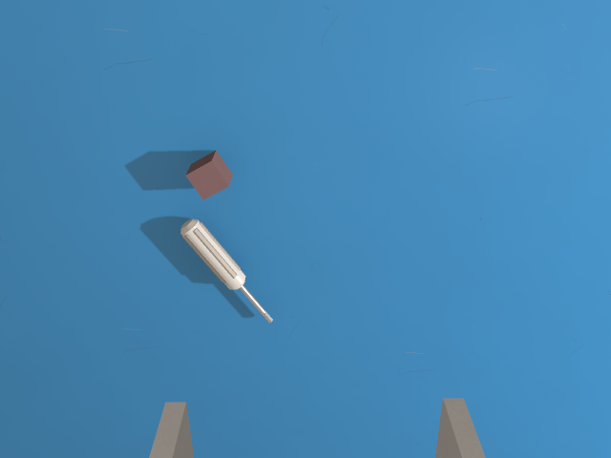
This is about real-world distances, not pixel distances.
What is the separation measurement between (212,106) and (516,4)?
0.620ft

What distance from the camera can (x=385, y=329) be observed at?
0.429m

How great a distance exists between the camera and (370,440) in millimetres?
485

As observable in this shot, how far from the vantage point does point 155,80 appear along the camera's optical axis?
341mm

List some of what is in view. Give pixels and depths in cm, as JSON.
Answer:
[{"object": "screwdriver", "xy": [218, 260], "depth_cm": 38.3}, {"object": "cube", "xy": [209, 175], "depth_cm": 34.8}]

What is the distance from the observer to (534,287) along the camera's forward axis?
0.410 metres

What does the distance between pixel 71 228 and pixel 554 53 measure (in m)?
0.334

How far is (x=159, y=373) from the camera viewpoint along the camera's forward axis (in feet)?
1.478

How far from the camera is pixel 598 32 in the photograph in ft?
1.072

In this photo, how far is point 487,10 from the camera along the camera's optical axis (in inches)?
12.66

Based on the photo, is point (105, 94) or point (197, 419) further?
point (197, 419)

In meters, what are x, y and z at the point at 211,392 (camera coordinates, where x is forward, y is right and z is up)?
(0.460, -0.078, -0.135)

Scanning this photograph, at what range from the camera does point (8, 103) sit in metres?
0.348

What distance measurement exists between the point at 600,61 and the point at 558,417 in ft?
0.973

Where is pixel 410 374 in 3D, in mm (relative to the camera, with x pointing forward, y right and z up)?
(450, 85, -118)

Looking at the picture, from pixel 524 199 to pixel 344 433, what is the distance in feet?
0.823

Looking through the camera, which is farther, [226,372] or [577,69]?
[226,372]

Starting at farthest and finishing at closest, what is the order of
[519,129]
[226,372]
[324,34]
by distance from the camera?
[226,372] > [519,129] > [324,34]
